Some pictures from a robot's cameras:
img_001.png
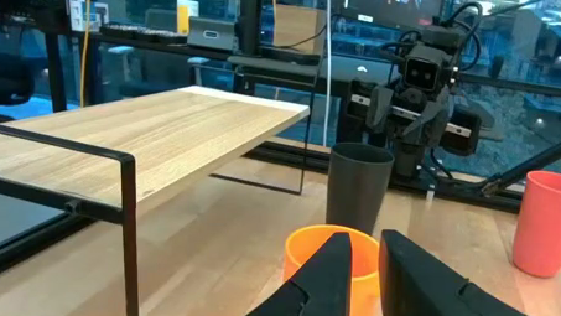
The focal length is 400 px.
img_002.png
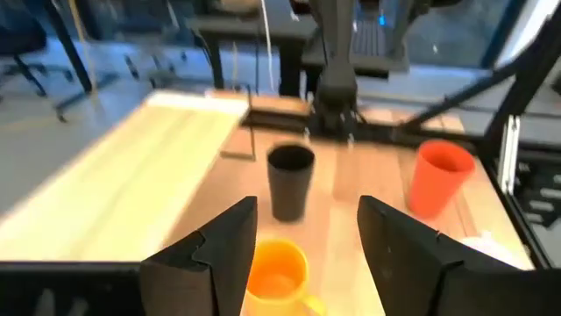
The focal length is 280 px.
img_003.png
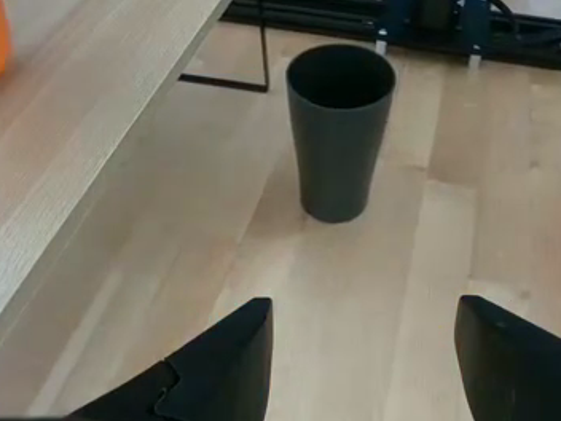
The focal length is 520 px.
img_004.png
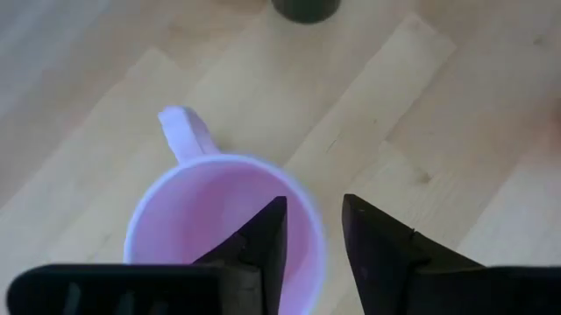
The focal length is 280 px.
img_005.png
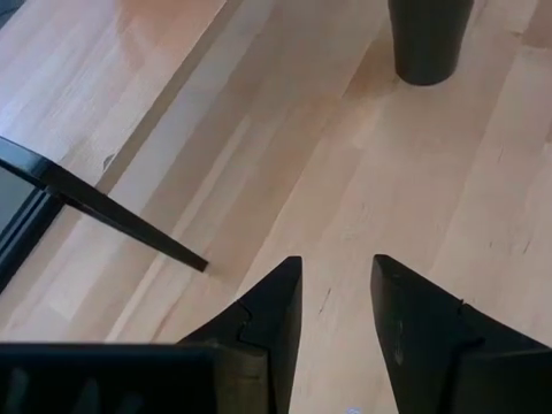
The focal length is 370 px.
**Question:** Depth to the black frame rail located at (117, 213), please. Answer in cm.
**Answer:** 24.4

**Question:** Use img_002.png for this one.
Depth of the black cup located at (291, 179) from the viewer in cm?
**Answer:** 43.4

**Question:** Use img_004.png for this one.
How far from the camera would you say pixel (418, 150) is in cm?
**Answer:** 22.6

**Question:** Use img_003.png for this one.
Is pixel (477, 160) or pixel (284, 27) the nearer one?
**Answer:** pixel (477, 160)

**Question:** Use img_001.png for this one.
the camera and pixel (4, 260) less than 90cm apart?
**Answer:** Yep.

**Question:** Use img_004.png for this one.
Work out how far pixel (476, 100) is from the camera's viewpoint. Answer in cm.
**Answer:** 23.2

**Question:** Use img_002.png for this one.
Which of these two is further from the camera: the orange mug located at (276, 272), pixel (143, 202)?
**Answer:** orange mug located at (276, 272)

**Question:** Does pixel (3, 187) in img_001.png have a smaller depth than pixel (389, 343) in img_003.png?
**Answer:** Yep.

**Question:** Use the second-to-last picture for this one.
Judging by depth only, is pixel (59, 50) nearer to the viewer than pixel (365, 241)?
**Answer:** Nope.

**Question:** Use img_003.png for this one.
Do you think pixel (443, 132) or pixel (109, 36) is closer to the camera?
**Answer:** pixel (109, 36)

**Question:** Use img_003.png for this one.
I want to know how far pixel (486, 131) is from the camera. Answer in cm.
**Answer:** 52.1

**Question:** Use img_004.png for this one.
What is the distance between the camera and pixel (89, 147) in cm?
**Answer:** 21.5

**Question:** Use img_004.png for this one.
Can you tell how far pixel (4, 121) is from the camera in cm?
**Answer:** 21.5

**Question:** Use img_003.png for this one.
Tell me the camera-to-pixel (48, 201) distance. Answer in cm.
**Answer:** 28.1

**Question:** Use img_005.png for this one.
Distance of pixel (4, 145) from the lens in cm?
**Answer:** 21.7

